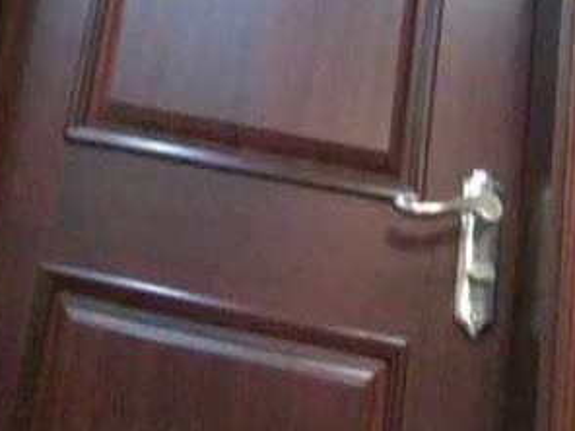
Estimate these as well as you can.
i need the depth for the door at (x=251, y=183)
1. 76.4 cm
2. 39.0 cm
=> 1
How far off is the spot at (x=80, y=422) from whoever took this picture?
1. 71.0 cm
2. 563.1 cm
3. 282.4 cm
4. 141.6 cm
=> 1
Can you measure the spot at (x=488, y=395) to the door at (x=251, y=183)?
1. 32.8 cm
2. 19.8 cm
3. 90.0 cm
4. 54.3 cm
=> 1
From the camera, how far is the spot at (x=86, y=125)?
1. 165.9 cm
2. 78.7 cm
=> 2
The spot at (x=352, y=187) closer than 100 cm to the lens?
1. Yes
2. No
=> 1
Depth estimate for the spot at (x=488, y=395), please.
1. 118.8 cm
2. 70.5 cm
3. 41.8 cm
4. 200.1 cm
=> 2
